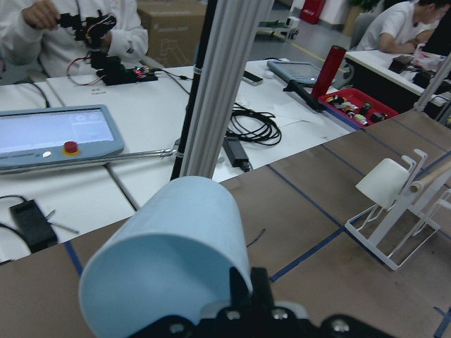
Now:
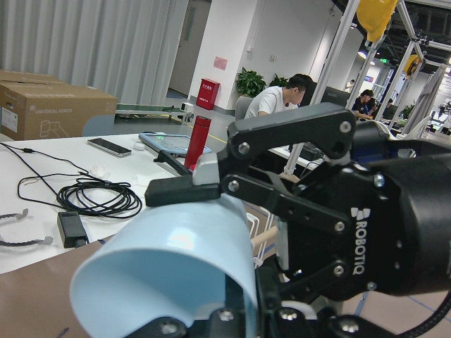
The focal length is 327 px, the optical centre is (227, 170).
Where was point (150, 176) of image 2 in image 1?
[283, 106]
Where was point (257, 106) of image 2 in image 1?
[380, 26]
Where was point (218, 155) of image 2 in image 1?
moved
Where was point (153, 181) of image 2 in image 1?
moved
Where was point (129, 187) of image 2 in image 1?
[271, 118]
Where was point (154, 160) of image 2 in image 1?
[284, 90]
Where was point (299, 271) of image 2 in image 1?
moved
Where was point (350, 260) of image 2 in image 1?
moved
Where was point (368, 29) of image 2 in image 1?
out of view
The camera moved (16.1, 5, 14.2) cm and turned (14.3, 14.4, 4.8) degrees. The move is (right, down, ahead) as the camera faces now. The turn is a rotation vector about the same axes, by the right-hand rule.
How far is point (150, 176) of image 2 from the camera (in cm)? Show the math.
Match in image 1: (283, 106)
Lens distortion: small
With the camera's turn undone = (283, 106) rotated by (-14.3, -14.4, -4.8) degrees = (198, 188)
Parallax in x = 198 - 150 = 48 px
Pixels from centre = 198 - 227 = -29 px
Depth = (focal length × move right - pixels from centre × move ahead) / parallax = (327 × 16.1 - (-29) × 14.2) / 48 = (5264.7 - (-411.8)) / 48 = 5676.5 / 48 = 118.3 cm
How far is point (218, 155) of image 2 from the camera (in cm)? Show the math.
Match in image 1: it moved, so can't triangulate
Depth by eye ≈ 16.7 cm
